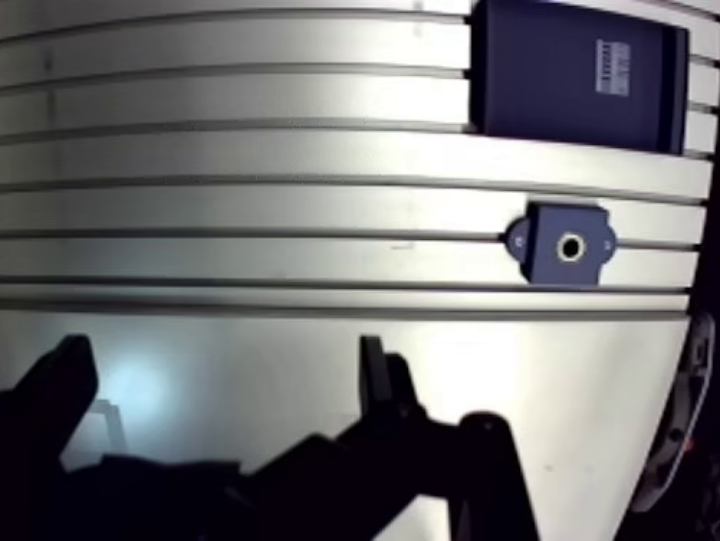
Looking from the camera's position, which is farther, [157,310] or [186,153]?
[157,310]

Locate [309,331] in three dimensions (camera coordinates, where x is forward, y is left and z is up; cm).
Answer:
(52.3, 4.8, -5.8)

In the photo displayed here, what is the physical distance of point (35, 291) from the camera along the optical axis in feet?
1.68

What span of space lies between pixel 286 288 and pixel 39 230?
26.5cm

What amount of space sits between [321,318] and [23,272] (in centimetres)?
32.0

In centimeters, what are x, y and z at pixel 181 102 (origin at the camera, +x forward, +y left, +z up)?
(45.9, 15.7, 15.1)

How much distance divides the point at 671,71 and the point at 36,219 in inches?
25.22

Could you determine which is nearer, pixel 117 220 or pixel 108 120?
pixel 108 120

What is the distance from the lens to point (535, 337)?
54.0 centimetres

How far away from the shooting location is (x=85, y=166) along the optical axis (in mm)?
471

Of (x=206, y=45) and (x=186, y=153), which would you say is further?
(x=186, y=153)

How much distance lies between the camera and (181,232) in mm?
501

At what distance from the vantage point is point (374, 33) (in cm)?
44.7

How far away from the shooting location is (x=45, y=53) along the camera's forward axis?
1.417 feet

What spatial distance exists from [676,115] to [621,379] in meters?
0.29

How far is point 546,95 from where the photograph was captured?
46.4cm

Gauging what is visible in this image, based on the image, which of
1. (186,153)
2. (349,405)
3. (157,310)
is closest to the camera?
(186,153)

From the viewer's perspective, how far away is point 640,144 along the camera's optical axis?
0.48 m

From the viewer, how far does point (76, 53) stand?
1.428ft

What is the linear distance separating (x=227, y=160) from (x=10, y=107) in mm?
235

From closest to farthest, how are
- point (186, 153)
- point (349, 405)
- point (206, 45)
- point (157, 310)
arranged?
point (206, 45), point (186, 153), point (157, 310), point (349, 405)

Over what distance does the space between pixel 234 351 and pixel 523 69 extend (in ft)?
1.25

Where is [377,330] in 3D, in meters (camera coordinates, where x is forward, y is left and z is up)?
(0.526, -0.017, -0.057)
